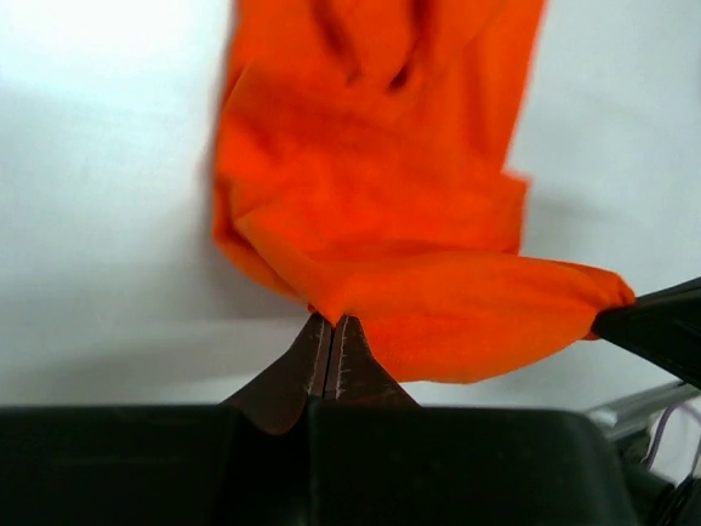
Prompt: Estimate how far from the lens point 15,213 is.
Response: 17.7 cm

Prompt: Estimate how far from the lens the orange t-shirt near 399,219 is.
Response: 27.7 cm

Prompt: Estimate how far from the lens point 643,497 is.
Response: 45.2 cm

Prompt: Estimate how far from the lens point 134,369 is.
Response: 21.3 cm

Prompt: Estimate how far from the lens point 473,230 is.
Response: 30.9 cm

Prompt: Estimate how far from the lens point 623,439 is.
Response: 54.6 cm

Prompt: Point 427,310 closer than 40 cm to the lens? Answer yes or no.
Response: yes

Prompt: What is the true 3D distance from point 473,230 to the orange t-shirt near 399,219?
Response: 6.1 cm

